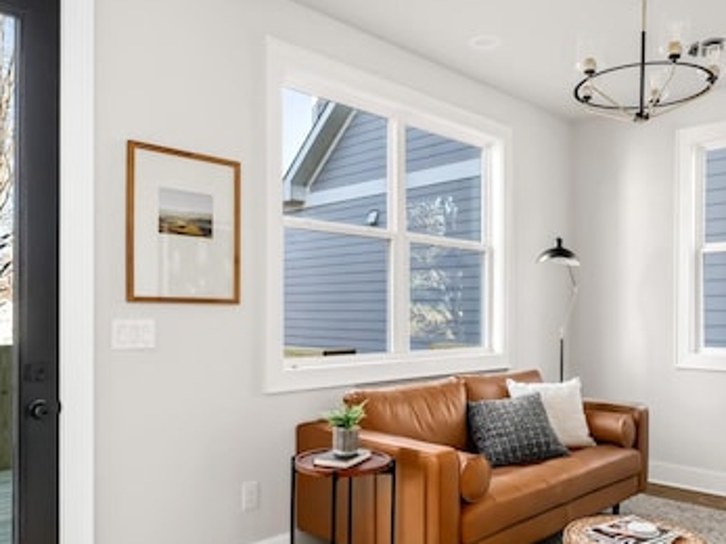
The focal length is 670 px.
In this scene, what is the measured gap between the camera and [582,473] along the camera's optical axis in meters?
3.26

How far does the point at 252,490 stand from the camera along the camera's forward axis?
3130 millimetres

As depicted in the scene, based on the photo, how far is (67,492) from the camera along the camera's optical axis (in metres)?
2.60

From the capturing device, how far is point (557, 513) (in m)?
3.12

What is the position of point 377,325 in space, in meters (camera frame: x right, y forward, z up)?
(0.10, 3.97, -0.32)

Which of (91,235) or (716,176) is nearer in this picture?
(91,235)

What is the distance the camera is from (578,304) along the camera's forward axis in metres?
5.04

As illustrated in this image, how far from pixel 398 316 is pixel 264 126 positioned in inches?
54.1

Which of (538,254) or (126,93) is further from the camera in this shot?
(538,254)

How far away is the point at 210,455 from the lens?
118 inches

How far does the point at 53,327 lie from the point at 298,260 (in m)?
1.27

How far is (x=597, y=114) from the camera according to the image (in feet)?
15.6

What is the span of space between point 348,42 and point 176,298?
1.69 metres

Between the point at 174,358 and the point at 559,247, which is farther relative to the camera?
the point at 559,247

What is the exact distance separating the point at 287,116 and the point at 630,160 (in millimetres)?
2649

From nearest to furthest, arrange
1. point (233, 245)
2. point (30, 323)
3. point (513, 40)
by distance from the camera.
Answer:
point (30, 323) → point (233, 245) → point (513, 40)

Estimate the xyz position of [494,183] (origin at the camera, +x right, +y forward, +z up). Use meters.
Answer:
(0.93, 4.62, 0.61)

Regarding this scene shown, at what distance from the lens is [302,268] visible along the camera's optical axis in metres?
3.57

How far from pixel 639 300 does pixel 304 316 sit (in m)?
2.55

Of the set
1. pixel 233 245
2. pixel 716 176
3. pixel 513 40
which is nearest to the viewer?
pixel 233 245

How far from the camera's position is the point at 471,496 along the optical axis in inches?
107

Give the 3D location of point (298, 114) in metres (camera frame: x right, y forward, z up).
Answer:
(-0.33, 3.62, 0.82)

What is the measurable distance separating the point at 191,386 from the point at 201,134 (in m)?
1.10
